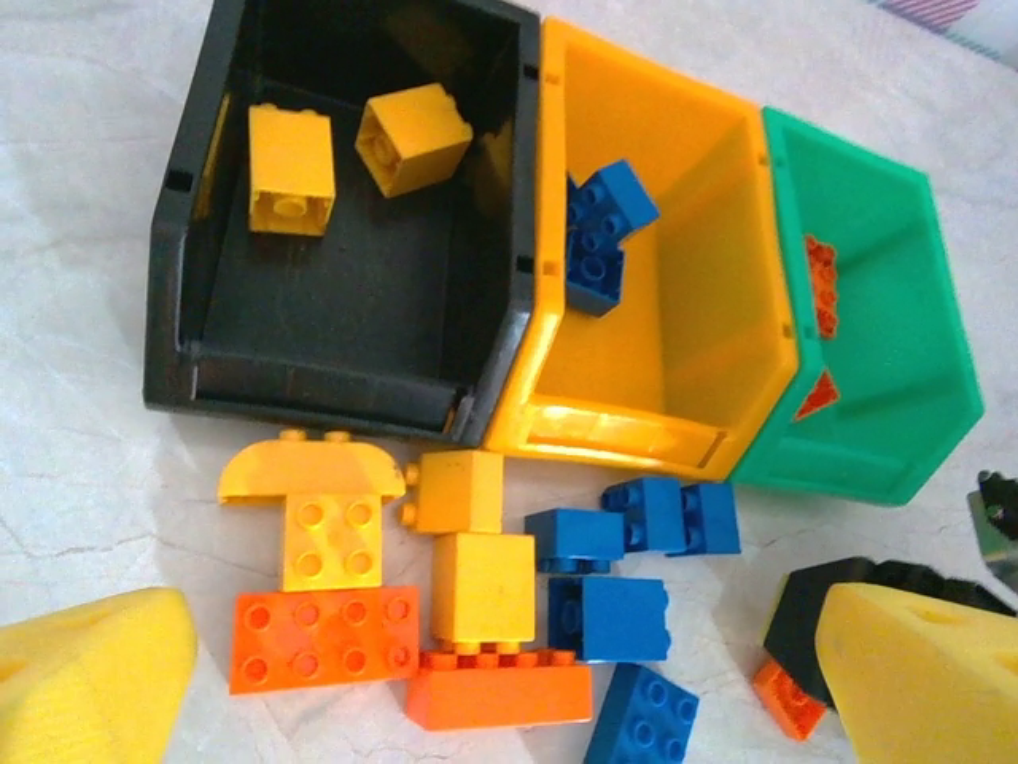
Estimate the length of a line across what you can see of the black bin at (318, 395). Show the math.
Real span ≈ 12.2 cm
Opposite edges: (154, 207), (534, 226)
Span in pixels = √((534 - 154)² + (226 - 207)²) = 380 px
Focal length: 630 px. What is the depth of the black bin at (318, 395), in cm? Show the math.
Distance from the camera = focal length · real span / span in pixels = 630 · 12.2 / 380 = 20.2 cm
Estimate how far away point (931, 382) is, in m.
0.32
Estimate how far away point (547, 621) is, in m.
0.27
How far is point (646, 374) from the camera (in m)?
0.32
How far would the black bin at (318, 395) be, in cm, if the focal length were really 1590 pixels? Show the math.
Distance from the camera = focal length · real span / span in pixels = 1590 · 12.2 / 380 = 51.0 cm
